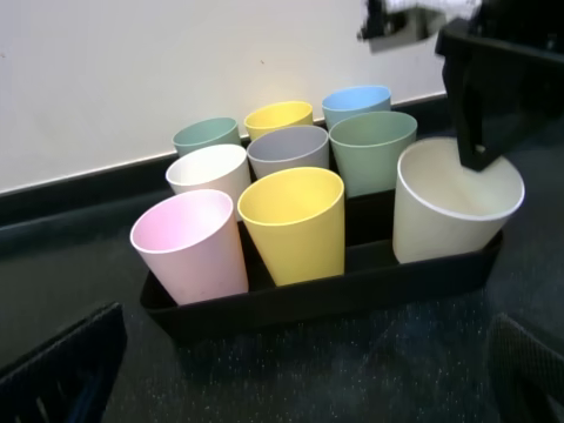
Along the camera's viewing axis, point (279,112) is 47.2 cm out.
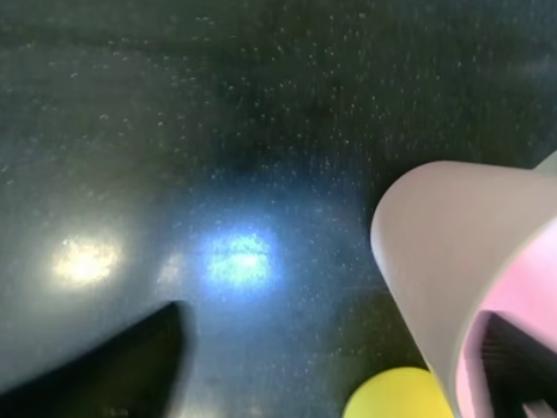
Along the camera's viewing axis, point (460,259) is 9.4 cm out.
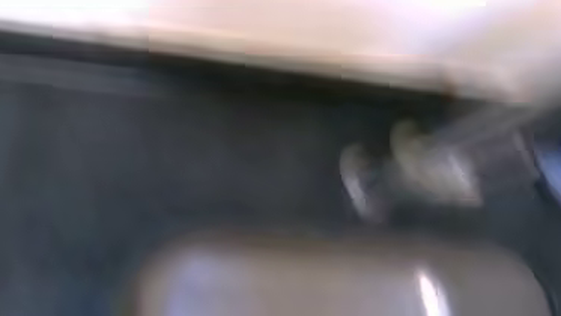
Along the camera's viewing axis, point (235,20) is 40.0 cm out.
